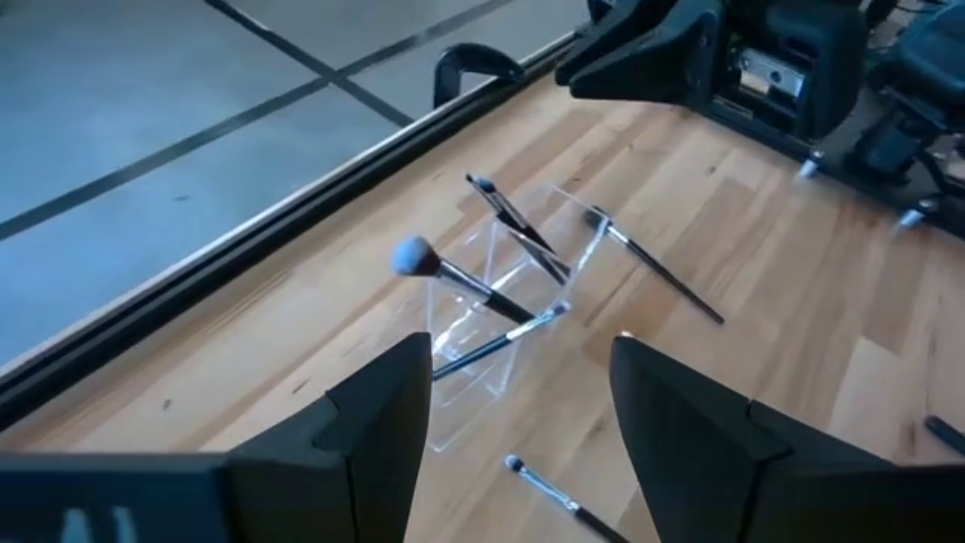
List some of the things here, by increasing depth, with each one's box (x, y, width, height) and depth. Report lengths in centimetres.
- makeup brush: [392, 237, 142, 87], 27.1 cm
- makeup brush: [433, 302, 137, 78], 27.4 cm
- makeup brush: [504, 454, 125, 89], 31.0 cm
- clear acrylic organizer: [391, 186, 215, 266], 37.0 cm
- makeup brush: [584, 207, 141, 117], 45.5 cm
- black clamp: [433, 42, 92, 67], 53.8 cm

